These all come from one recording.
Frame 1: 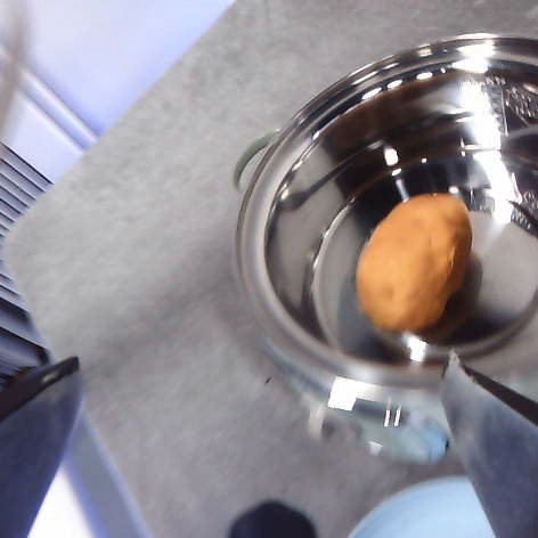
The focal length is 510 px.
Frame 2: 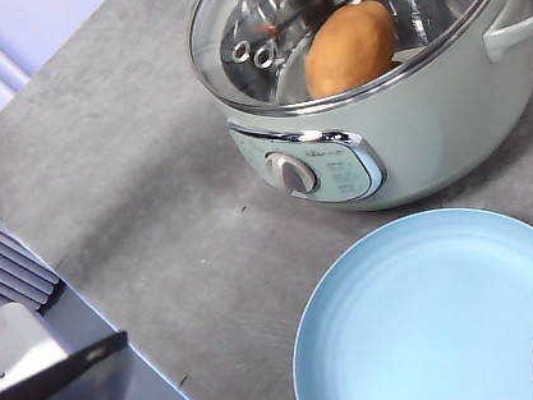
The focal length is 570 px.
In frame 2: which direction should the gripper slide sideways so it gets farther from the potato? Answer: left
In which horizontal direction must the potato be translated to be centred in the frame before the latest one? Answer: left
